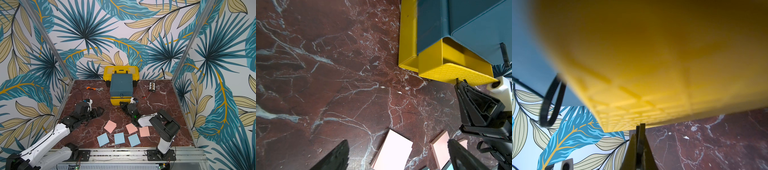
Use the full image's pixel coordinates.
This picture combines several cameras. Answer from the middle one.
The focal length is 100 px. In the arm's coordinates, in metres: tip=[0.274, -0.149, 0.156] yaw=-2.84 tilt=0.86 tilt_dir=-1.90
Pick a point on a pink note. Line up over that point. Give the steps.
Pink note: pixel (392, 154)
Where the gripper would land: (360, 124)
Gap right in the picture ≈ 0.071 m
Gap up in the picture ≈ -0.067 m
Picture right, in the arm's axes = (cos(yaw), sin(yaw)) = (cos(-2.84), sin(-2.84)) = (-0.955, -0.297)
Picture up, in the arm's axes = (-sin(yaw), cos(yaw)) = (0.297, -0.955)
Move = gap right · picture right + gap up · picture up = 0.071 · (-0.955, -0.297) + (-0.067) · (0.297, -0.955) = (-0.088, 0.043) m
Target = tip + move = (0.274, -0.149) + (-0.088, 0.043) = (0.186, -0.106) m
Length of the move = √((-0.088)² + 0.043²) = 0.098 m
Lined up already (within 0.02 m)? 0.098 ≥ 0.02, so no
